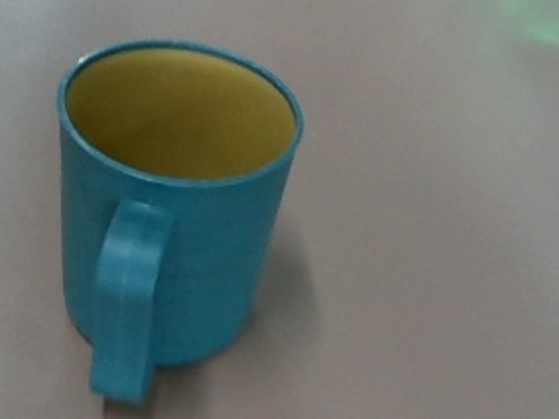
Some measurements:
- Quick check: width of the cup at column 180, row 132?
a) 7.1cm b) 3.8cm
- a)
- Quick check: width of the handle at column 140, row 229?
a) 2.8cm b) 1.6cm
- b)
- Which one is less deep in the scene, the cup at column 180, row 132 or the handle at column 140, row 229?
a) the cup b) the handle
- b)
